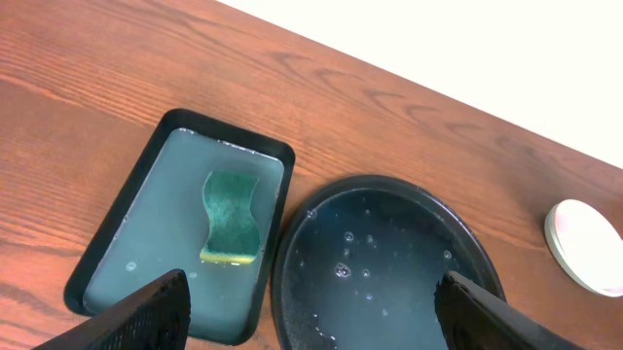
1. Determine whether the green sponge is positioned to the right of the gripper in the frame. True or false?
False.
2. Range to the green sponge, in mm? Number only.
395
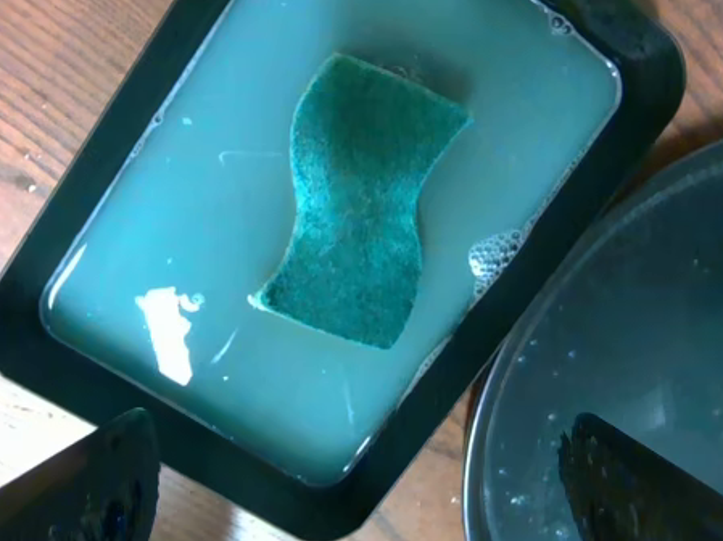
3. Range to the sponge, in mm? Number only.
213
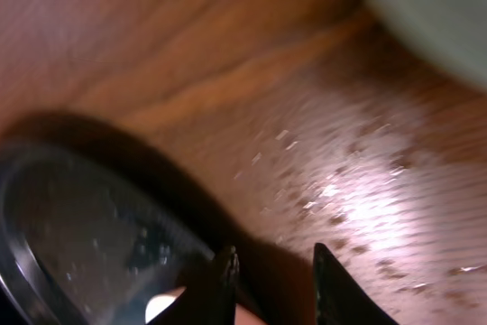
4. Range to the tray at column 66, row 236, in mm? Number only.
280
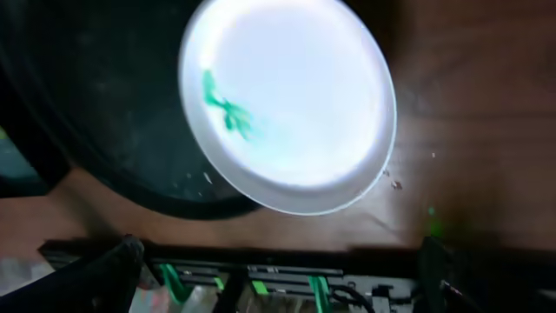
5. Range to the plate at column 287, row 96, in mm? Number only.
241
